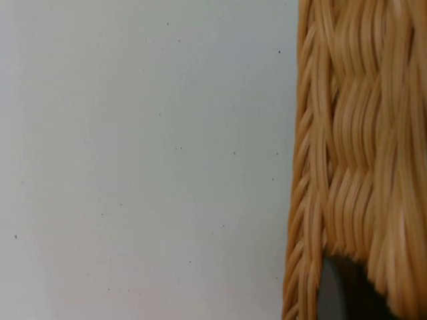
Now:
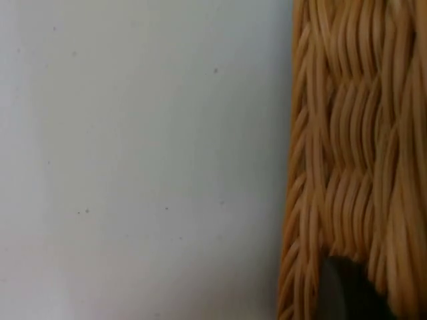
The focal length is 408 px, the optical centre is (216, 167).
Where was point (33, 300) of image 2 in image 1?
[145, 200]
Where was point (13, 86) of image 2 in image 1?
[136, 67]
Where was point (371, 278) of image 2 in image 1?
on the gripper
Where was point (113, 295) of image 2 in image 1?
[193, 206]
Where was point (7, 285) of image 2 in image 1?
[131, 188]
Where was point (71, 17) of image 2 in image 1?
[171, 22]
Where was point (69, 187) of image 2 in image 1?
[168, 132]
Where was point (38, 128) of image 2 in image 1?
[150, 93]
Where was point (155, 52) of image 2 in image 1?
[226, 43]
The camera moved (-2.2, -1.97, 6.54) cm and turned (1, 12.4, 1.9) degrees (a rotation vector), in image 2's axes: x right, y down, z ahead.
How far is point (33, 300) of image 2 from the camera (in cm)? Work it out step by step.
In image 1: (145, 200)
Lens distortion: small
With the camera's turn undone = (145, 200) rotated by (-1, -12.4, -1.9) degrees = (50, 214)
Disparity in y = 214 − 300 = -86 px
Pixels from centre = 214 − 167 = 47 px
Depth = (focal length × move down − pixels from centre × move ahead) / disparity = (408 × (-1.97) − 47 × 6.54) / (-86) = (-803.76 − 307.38) / (-86) = -1111.14 / (-86) = 12.9 cm
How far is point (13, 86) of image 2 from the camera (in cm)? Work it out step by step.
In image 1: (136, 67)
Lens distortion: small
With the camera's turn undone = (136, 67) rotated by (-1, -12.4, -1.9) degrees = (36, 72)
Disparity in x = 36 − 13 = 23 px
Pixels from centre = 36 − 216 = -180 px
Depth = (focal length × move right − pixels from centre × move ahead) / disparity = (408 × (-2.2) − (-180) × 6.54) / 23 = (-897.6 − (-1177.2)) / 23 = 279.6 / 23 = 12.2 cm
